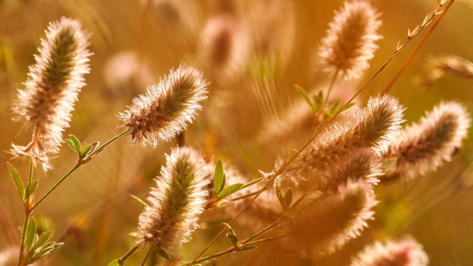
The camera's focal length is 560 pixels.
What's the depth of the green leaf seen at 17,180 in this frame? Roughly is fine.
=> 4 inches
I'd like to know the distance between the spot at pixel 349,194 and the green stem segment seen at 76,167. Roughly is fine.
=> 2 inches
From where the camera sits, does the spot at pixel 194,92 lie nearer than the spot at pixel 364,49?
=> Yes
